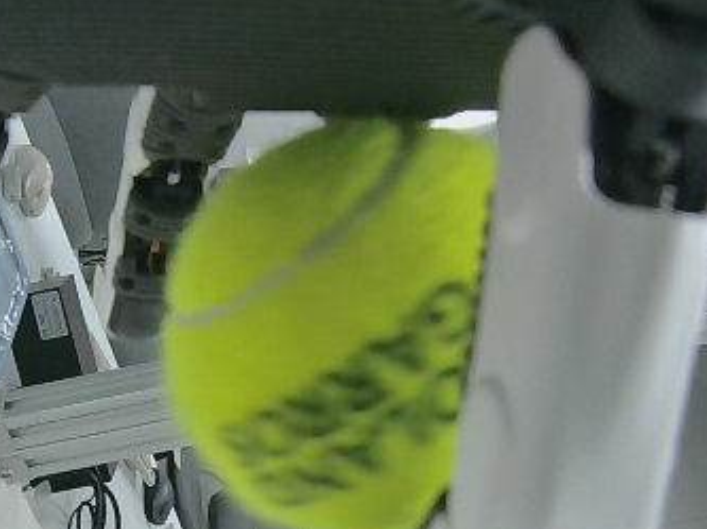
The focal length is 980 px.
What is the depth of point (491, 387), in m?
0.084
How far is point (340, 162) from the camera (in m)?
0.113
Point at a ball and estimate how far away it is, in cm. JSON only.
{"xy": [323, 277], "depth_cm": 11.3}
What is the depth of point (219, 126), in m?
0.185
